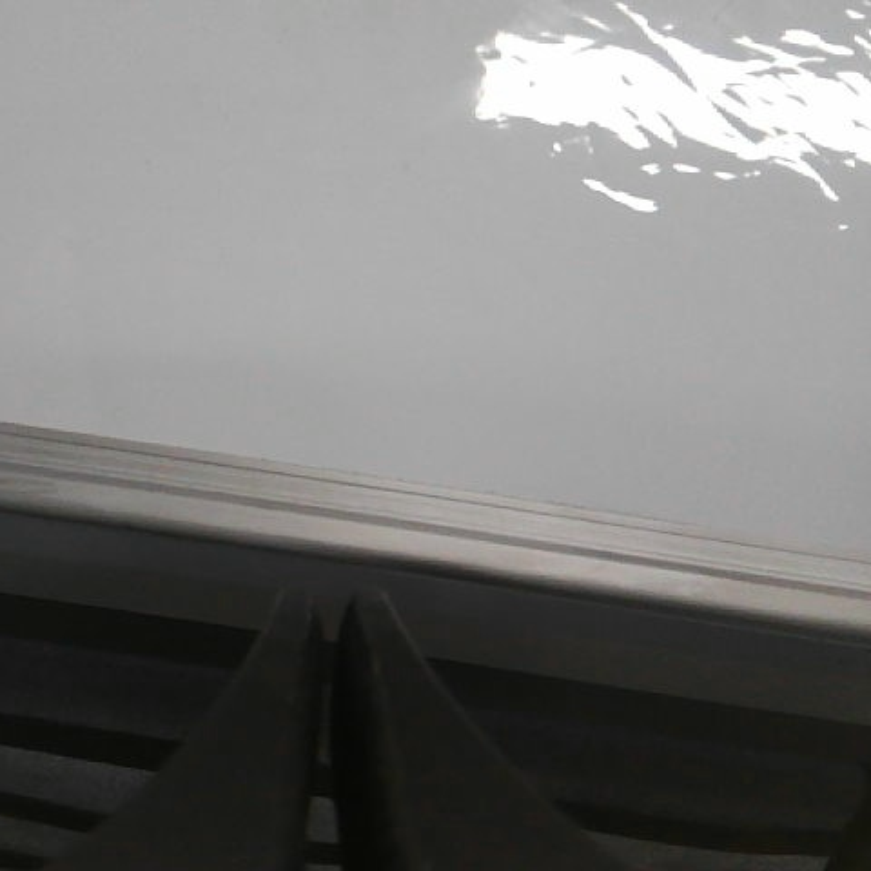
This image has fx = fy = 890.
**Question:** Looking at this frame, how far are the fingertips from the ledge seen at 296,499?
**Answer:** 86 mm

